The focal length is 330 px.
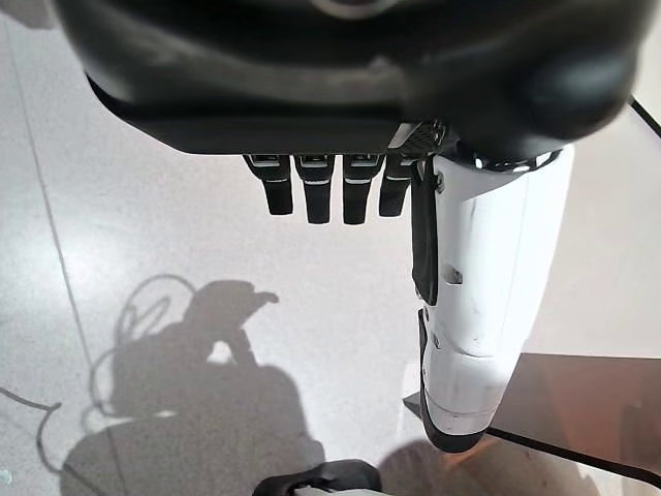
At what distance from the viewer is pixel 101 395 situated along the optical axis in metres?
0.45

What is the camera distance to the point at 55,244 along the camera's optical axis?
493 mm

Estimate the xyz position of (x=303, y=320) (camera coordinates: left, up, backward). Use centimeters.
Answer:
(6.1, -13.1, -56.8)

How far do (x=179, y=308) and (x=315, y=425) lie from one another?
27.7cm

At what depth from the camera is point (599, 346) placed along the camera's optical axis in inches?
28.89

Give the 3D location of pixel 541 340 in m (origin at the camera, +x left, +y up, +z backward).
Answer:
(-0.425, -0.202, -0.698)

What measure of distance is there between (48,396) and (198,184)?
37.0 cm

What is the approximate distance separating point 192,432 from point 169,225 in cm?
31.7

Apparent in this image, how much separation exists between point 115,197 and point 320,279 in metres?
0.37

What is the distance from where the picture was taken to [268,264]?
587 millimetres

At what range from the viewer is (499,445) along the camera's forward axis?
0.59 m

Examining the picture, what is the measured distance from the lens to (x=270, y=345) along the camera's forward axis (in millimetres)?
537

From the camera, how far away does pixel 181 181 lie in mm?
594

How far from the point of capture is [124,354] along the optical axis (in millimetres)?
470

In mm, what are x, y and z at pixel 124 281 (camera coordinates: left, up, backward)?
(324, -57, -505)

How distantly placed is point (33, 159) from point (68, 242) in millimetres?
156

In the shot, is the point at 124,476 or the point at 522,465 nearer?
the point at 124,476

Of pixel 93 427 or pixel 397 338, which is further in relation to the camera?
pixel 397 338

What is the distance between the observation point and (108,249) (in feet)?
1.69

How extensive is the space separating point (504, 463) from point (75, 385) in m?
0.68
